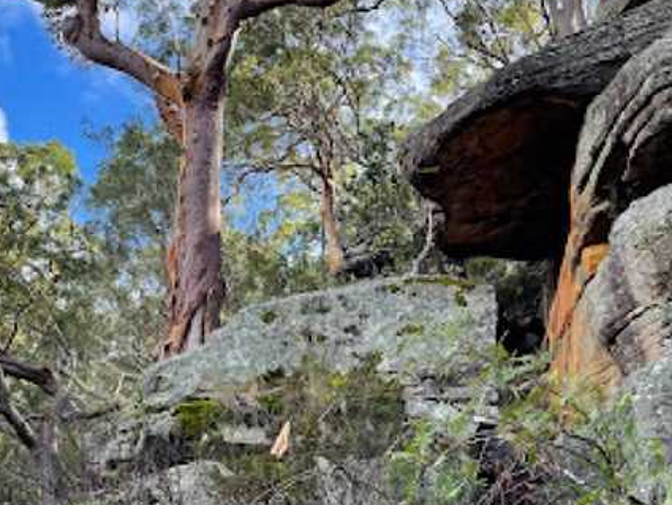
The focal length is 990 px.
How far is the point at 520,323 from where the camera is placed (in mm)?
12555

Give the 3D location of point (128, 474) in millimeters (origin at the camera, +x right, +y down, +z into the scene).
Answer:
(-1664, 1774, 8287)

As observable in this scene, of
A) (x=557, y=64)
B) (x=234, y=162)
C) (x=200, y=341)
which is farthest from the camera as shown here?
(x=234, y=162)

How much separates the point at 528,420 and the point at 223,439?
16.4ft

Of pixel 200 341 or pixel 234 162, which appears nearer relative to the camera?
pixel 200 341

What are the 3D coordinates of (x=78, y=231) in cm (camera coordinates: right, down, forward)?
(-433, -37, 1698)

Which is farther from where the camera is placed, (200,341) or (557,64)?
(200,341)

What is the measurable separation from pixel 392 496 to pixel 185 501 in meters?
2.37

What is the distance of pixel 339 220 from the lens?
1944 centimetres

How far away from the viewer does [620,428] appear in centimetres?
461

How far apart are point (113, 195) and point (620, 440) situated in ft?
59.7

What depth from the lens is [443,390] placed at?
8835 millimetres

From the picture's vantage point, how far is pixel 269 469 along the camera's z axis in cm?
835

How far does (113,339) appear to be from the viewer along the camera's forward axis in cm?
2049

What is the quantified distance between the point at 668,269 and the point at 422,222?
7760 millimetres

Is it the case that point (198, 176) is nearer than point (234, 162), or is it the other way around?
point (198, 176)

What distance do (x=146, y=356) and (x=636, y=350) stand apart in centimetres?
1337

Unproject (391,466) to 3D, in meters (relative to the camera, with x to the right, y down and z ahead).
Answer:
(0.30, 1.12, 5.30)

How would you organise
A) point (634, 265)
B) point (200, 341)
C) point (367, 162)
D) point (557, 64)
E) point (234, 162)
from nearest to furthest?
point (634, 265)
point (557, 64)
point (200, 341)
point (367, 162)
point (234, 162)

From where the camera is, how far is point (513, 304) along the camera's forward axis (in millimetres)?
13001

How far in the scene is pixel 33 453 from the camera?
465 inches

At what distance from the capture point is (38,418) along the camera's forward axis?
12118mm

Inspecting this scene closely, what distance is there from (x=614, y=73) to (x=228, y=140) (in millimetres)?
11645
